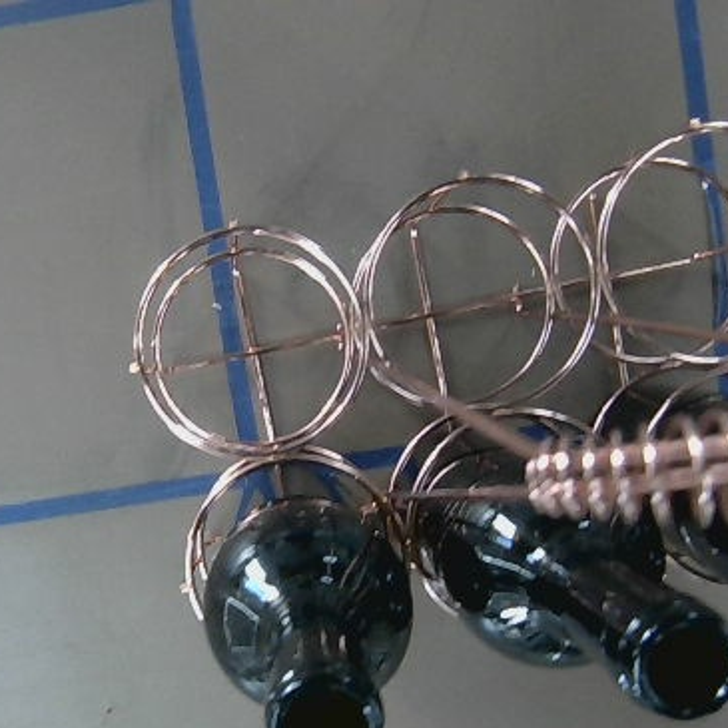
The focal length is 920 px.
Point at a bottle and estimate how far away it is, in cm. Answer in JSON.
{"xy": [306, 599], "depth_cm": 26.7}
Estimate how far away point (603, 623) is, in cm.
23.6
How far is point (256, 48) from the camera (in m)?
0.44
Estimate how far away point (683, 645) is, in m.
0.21
